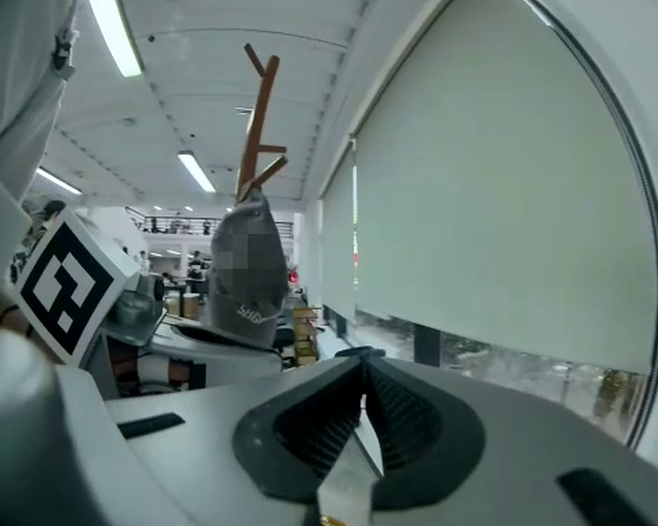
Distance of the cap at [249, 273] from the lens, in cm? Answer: 28.1
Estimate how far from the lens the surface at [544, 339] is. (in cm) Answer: 32.6
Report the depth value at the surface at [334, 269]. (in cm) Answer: 252.4
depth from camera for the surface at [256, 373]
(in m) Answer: 0.146
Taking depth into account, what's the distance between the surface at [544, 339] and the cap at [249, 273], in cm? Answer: 67.8
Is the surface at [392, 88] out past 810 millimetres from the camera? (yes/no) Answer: Yes.
